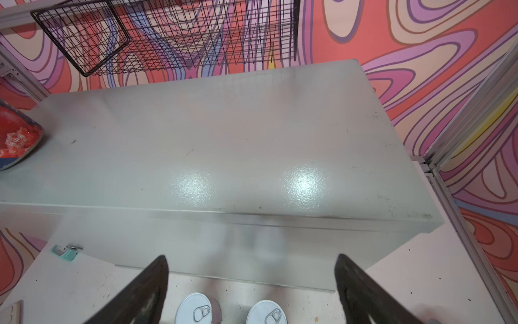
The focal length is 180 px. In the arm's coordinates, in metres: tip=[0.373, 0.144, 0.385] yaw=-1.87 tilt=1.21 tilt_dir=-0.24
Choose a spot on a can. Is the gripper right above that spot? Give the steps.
Can: pixel (267, 313)
Where the gripper would land: (275, 315)
Error right in the image ≈ -0.014 m
Error up in the image ≈ 0.003 m
Image right, in the arm's axes = (cos(yaw), sin(yaw)) = (cos(-1.87), sin(-1.87)) = (-0.295, -0.956)
Image up, in the arm's axes = (-sin(yaw), cos(yaw)) = (0.956, -0.295)
Move = error right × image right + error up × image up = -0.014 × (-0.295, -0.956) + 0.003 × (0.956, -0.295) = (0.007, 0.012) m
Goal = tip + move = (0.373, 0.144) + (0.007, 0.012) = (0.380, 0.156) m
Length of the move = √(0.007² + 0.012²) = 0.014 m
Lined up (within 0.02 m)? 0.014 < 0.02, so yes
